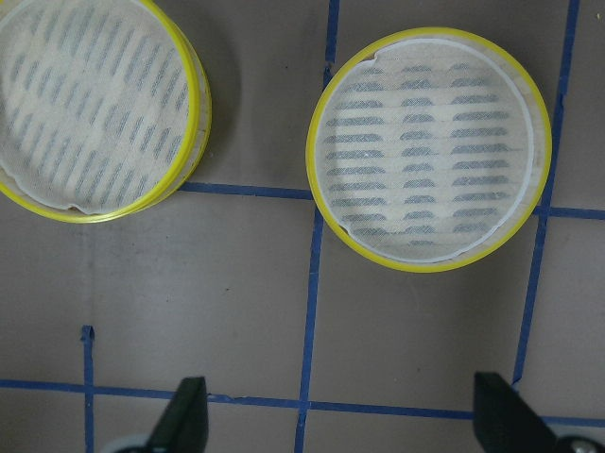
depth at the spot at pixel <393, 94> (inches): 16.6
lens-to-spot at pixel <132, 45> distance (inches): 16.4
camera-to-spot at pixel <491, 266> distance (inches): 18.7
lens-to-spot at pixel <530, 46> distance (inches): 17.3
the spot at pixel <319, 350> observed depth (inches): 19.3
camera-to-spot at pixel <90, 360> distance (inches): 19.5
